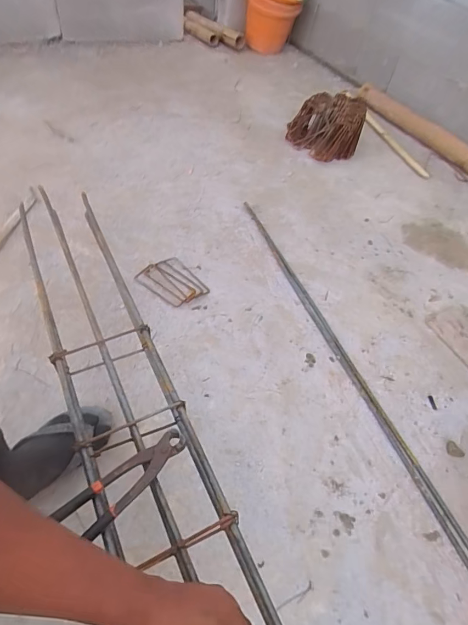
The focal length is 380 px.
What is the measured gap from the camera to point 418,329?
39.02 inches

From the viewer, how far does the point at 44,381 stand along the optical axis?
2.631 feet

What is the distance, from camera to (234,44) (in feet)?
7.959

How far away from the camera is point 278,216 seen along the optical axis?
1256 millimetres

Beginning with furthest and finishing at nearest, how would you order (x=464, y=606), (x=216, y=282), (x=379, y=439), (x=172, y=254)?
(x=172, y=254) > (x=216, y=282) > (x=379, y=439) > (x=464, y=606)

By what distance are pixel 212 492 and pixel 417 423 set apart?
0.533 metres

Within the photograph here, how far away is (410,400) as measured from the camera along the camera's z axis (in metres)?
0.845

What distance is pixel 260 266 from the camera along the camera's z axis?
1077 millimetres

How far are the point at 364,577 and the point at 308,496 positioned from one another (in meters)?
0.145

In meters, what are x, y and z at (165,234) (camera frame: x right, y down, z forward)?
(-0.215, -0.245, 1.207)

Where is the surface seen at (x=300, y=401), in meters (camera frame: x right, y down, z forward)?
(0.142, 0.189, 0.815)

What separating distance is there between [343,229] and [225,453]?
82.8 cm

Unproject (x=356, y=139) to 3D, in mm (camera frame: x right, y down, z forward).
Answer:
(469, -661, 1457)

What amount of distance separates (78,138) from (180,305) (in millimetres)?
945

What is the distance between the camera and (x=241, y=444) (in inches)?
29.35

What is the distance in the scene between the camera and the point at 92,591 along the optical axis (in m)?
0.292

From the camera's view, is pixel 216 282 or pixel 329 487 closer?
pixel 329 487

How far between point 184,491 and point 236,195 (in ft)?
3.117

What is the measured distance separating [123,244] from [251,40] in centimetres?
204.4

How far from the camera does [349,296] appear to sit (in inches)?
40.55

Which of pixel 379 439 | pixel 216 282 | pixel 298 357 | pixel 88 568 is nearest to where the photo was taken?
pixel 88 568

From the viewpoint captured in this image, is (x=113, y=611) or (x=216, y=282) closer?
(x=113, y=611)

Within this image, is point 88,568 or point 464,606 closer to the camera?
point 88,568
